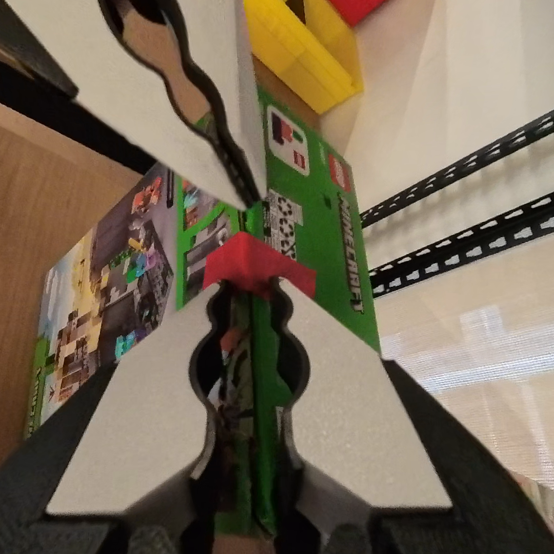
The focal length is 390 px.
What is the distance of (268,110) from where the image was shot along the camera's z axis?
19.6 cm

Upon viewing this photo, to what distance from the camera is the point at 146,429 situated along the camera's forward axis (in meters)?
0.07

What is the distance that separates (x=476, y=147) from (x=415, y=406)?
656 mm

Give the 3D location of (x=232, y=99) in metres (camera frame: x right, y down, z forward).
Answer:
(-0.015, -0.056, 0.134)

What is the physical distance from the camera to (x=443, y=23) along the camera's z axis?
771 millimetres

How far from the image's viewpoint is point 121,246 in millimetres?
241

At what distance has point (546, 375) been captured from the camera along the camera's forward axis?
47.1cm

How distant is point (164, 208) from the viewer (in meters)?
0.21

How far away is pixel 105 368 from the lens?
0.296 feet

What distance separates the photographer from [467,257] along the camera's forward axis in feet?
1.90

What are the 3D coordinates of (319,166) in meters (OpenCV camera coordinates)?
(0.021, -0.057, 0.218)

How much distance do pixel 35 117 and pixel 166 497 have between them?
500 millimetres

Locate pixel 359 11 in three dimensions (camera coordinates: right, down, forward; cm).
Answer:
(16.3, -53.4, 88.8)

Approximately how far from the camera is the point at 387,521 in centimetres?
5.9

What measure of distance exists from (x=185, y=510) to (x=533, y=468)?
52.1 centimetres
